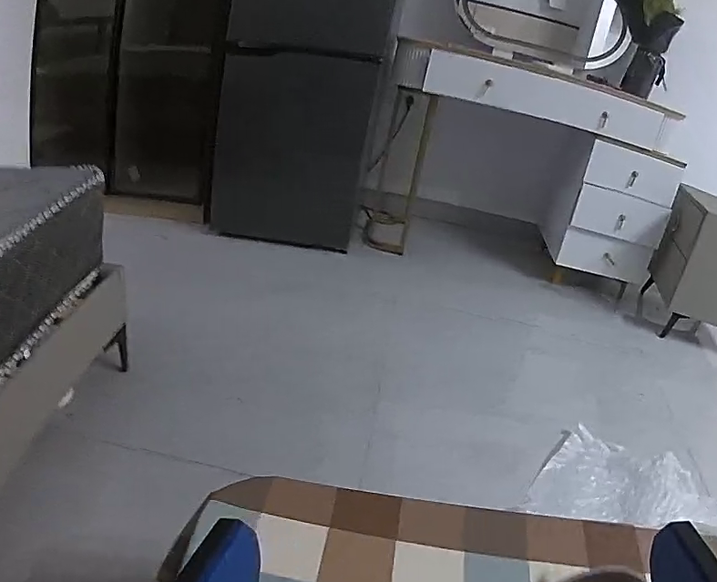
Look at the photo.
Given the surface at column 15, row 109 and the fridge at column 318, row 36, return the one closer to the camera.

The fridge at column 318, row 36

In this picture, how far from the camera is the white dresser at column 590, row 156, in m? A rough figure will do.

1.7 meters

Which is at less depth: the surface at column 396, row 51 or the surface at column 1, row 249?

The surface at column 1, row 249

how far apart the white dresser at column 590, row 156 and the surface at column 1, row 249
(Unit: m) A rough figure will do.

1.6 meters

